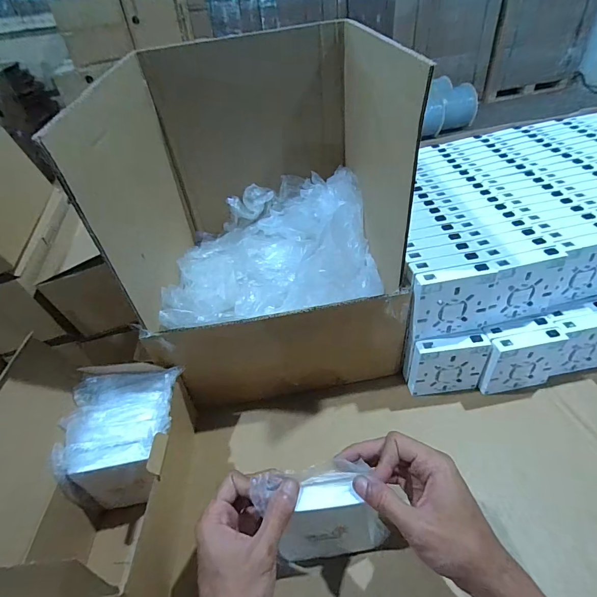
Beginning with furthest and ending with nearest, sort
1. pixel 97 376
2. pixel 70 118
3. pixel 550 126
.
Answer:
pixel 550 126 → pixel 97 376 → pixel 70 118

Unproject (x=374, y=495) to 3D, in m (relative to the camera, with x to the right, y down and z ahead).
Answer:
(0.062, 0.162, 0.303)

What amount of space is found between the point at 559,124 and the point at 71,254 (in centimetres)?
82.5

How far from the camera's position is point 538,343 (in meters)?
0.430

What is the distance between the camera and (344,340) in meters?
0.436

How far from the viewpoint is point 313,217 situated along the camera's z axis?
0.587 metres

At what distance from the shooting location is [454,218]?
19.08 inches

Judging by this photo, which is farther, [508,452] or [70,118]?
[508,452]

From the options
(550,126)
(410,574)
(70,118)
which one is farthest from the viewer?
(550,126)

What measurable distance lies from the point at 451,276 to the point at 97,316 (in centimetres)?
44.2

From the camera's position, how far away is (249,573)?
0.903 feet

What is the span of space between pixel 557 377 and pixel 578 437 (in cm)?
8.9

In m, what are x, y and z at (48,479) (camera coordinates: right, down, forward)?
(-0.230, 0.166, 0.340)

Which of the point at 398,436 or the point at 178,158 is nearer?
the point at 398,436

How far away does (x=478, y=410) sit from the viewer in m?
0.465

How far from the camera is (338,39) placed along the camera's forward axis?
499mm

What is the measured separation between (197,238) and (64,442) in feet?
1.242

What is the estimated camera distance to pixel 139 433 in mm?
375

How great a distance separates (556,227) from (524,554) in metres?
0.358

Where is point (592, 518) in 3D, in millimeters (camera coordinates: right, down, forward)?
(294, 221, 370)

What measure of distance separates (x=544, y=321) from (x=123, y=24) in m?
2.620

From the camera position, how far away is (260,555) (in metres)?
0.283

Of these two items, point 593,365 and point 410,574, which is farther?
point 593,365
